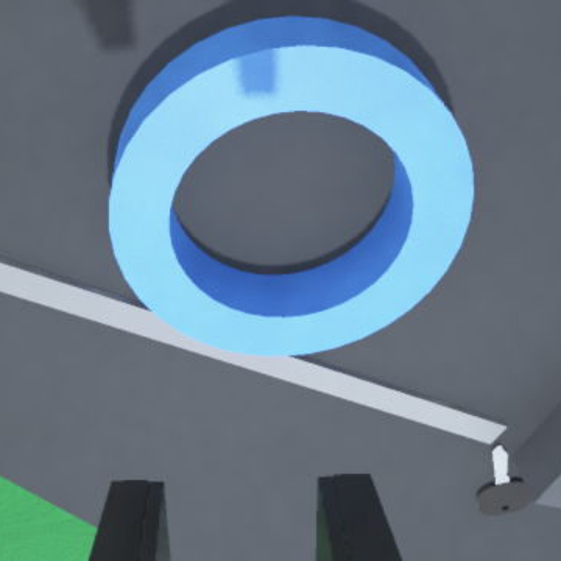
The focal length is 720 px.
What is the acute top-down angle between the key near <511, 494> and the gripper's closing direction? 76°
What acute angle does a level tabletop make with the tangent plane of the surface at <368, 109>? 0°
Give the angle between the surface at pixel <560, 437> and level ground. 90°
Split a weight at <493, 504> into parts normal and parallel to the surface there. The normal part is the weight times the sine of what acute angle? 89°
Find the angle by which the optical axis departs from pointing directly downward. 38°
